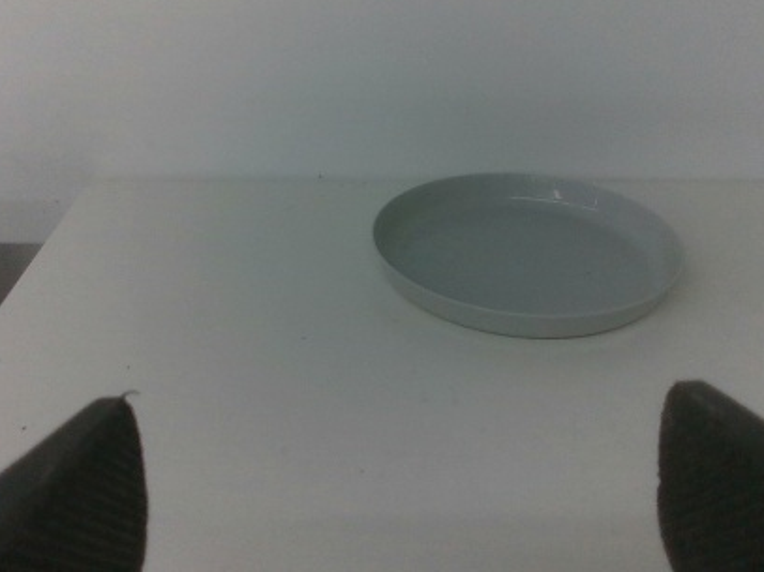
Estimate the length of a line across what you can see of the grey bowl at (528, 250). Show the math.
Physical size ≈ 18.1 cm
Edges: (375, 241), (683, 271)
Apparent size = √((683 - 375)² + (271 - 241)²) = 309 px
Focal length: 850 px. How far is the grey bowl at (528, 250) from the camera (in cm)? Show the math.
Distance from the camera = focal length × physical size / apparent size = 850 × 18.1 / 309 = 49.8 cm
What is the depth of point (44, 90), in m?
0.609
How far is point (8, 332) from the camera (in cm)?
45.7
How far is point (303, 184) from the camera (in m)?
0.635
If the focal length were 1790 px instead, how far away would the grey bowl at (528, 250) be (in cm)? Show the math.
Distance from the camera = focal length × physical size / apparent size = 1790 × 18.1 / 309 = 104.9 cm
